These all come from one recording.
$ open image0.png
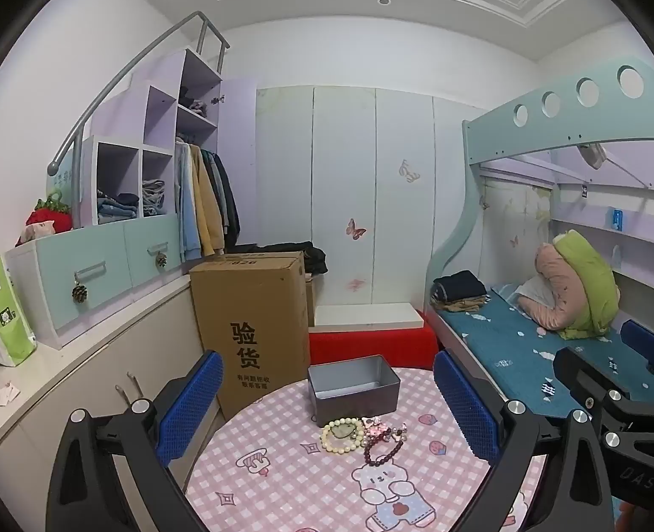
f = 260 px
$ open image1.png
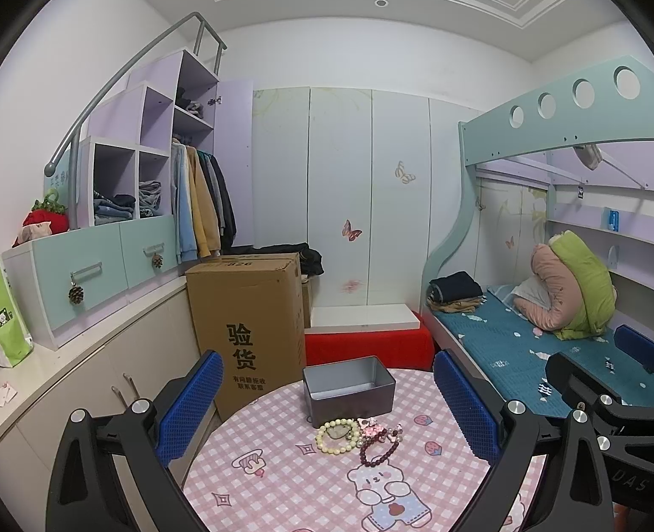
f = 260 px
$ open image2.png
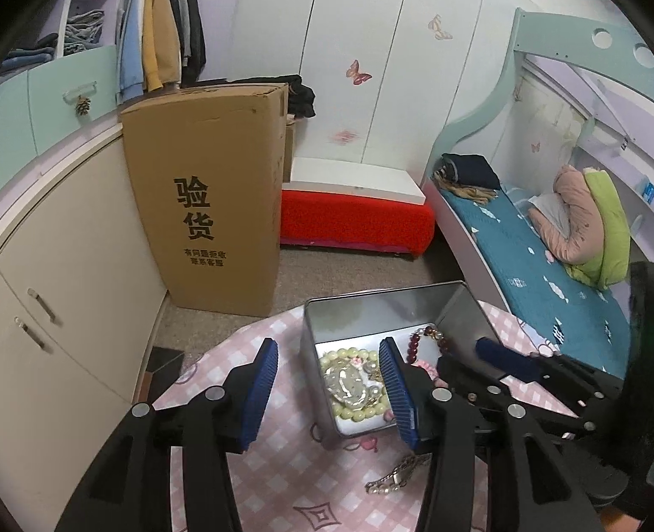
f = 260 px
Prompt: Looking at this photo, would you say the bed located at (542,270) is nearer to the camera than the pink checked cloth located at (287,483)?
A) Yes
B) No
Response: B

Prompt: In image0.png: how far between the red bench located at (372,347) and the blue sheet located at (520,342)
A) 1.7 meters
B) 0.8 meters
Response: B

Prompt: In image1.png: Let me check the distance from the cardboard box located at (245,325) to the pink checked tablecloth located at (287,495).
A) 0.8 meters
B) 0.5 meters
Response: A

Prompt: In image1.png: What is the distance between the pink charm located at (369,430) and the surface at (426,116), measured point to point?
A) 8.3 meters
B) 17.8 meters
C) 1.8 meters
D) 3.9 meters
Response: C

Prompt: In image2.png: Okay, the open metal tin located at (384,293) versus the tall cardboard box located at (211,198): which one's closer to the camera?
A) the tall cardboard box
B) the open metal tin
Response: B

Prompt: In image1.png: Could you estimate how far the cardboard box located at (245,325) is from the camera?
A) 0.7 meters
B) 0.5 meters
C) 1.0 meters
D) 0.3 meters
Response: C

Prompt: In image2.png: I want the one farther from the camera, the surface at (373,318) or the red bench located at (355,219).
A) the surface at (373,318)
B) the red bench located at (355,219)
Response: B

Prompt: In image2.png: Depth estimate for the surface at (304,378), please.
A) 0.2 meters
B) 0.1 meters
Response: A

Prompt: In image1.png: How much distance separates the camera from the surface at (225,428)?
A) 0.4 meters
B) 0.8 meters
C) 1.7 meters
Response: A

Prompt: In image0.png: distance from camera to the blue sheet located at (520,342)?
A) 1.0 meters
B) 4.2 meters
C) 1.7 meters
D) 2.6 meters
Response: A

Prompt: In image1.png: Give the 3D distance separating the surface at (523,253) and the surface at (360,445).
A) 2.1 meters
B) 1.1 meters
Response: A

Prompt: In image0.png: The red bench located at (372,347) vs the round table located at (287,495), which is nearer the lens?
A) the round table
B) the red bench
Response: A

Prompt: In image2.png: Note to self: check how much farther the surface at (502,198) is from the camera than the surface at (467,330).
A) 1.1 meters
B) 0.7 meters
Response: A

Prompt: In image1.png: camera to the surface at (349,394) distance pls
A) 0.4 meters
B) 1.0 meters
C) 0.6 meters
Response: A

